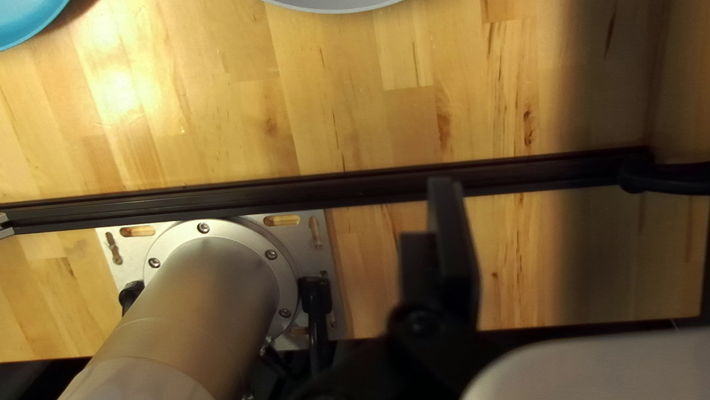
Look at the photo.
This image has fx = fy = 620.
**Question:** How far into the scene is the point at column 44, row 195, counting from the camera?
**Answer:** about 49.9 centimetres

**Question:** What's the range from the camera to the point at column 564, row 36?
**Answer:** about 40.0 centimetres

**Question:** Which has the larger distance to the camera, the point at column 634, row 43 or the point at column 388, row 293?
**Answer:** the point at column 388, row 293

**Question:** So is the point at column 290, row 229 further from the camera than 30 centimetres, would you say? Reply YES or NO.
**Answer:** YES

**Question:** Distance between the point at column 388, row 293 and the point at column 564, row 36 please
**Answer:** about 23.8 centimetres

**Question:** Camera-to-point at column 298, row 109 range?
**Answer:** about 44.3 centimetres

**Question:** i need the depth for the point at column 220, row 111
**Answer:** about 45.2 centimetres

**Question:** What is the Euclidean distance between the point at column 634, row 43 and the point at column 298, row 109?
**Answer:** about 23.0 centimetres

